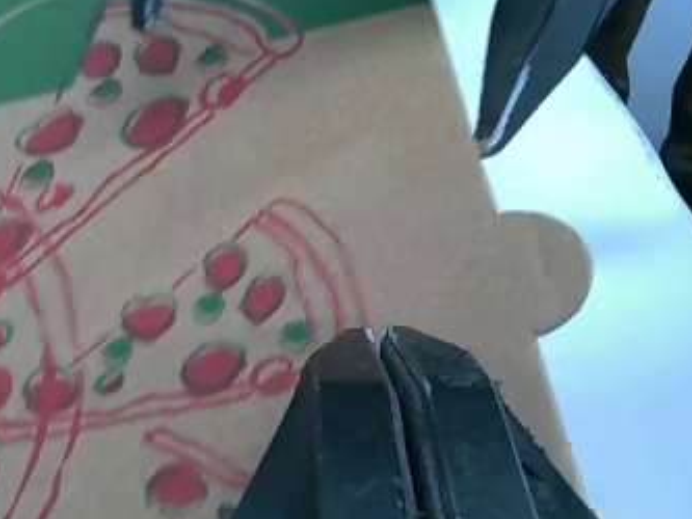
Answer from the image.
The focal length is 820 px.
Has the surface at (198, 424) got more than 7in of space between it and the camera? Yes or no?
no

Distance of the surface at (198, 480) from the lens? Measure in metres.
0.101m

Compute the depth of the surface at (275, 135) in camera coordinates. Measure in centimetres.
13.5cm

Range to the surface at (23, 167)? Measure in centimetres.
14.2cm

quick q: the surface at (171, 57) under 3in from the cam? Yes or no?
no

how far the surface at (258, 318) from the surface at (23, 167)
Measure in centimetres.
5.8cm

